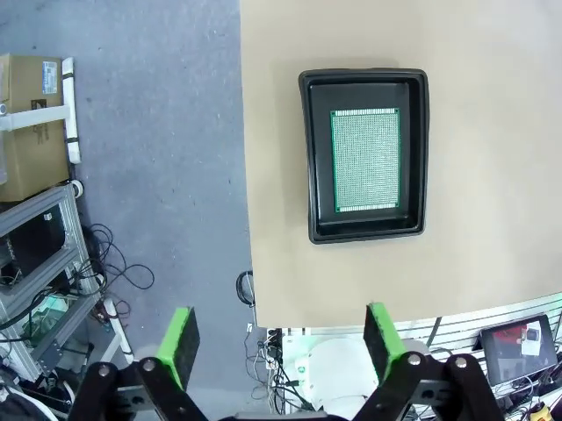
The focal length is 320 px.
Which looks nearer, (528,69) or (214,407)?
(528,69)

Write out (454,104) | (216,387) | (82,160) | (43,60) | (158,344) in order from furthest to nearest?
1. (216,387)
2. (158,344)
3. (82,160)
4. (43,60)
5. (454,104)

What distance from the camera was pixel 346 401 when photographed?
0.476 meters

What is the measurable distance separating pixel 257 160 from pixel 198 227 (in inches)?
41.15

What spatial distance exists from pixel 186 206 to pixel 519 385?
4.790 ft

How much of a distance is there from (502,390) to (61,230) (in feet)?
5.977

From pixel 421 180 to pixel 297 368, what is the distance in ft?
1.615

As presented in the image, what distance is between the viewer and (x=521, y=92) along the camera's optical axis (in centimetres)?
31.3

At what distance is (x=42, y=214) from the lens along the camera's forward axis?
1051 millimetres

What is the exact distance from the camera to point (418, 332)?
0.622 m

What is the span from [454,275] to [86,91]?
1.457 metres

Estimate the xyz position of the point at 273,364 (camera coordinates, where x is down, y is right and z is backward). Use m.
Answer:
(0.346, -0.017, -0.672)

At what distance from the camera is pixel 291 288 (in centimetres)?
41.9

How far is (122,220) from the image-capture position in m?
1.340

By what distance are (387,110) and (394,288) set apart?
243 millimetres

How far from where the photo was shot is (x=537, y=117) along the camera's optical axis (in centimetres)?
32.3

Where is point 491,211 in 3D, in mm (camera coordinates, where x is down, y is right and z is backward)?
(-4, 294, -374)

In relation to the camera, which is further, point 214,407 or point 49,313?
point 214,407

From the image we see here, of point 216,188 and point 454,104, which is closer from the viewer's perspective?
point 454,104

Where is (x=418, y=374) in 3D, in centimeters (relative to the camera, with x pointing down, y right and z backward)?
(5.2, 4.4, -8.6)

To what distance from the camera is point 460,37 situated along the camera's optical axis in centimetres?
29.6

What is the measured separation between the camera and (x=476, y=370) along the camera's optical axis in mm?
81

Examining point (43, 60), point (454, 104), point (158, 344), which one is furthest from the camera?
point (158, 344)
